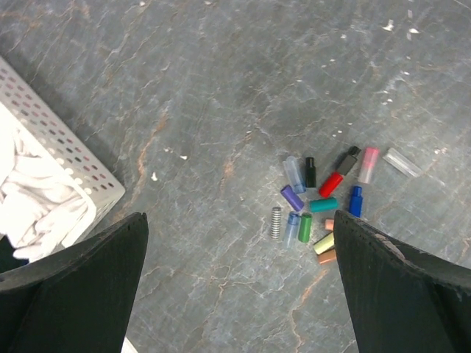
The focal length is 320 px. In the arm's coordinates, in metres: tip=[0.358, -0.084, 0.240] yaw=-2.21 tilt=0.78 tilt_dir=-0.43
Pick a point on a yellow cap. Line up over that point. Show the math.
Yellow cap: pixel (324, 244)
Going straight down, the gripper lands at: (280, 169)
Offset right in the image ≈ 0.051 m
Offset up in the image ≈ -0.087 m
Image right, in the arm's axes = (cos(yaw), sin(yaw)) = (cos(-2.21), sin(-2.21)) = (-0.597, -0.803)
Image up, in the arm's axes = (-sin(yaw), cos(yaw)) = (0.803, -0.597)
Move = offset right * image right + offset up * image up = 0.051 * (-0.597, -0.803) + (-0.087) * (0.803, -0.597) = (-0.100, 0.011) m
Goal = tip + move = (0.358, -0.084) + (-0.100, 0.011) = (0.258, -0.073) m
Length of the move = sqrt((-0.100)^2 + 0.011^2) = 0.101 m
Lined up to begin with (within 0.02 m)? 0.101 >= 0.02, so no
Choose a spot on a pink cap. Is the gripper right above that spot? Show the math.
Pink cap: pixel (372, 152)
Going straight down, the gripper lands at: (280, 169)
Offset right in the image ≈ 0.099 m
Offset up in the image ≈ 0.020 m
Image right, in the arm's axes = (cos(yaw), sin(yaw)) = (cos(-2.21), sin(-2.21)) = (-0.597, -0.803)
Image up, in the arm's axes = (-sin(yaw), cos(yaw)) = (0.803, -0.597)
Move = offset right * image right + offset up * image up = 0.099 * (-0.597, -0.803) + 0.020 * (0.803, -0.597) = (-0.043, -0.091) m
Goal = tip + move = (0.358, -0.084) + (-0.043, -0.091) = (0.315, -0.175) m
Length of the move = sqrt((-0.043)^2 + (-0.091)^2) = 0.101 m
Lined up (within 0.02 m)? 0.101 >= 0.02, so no
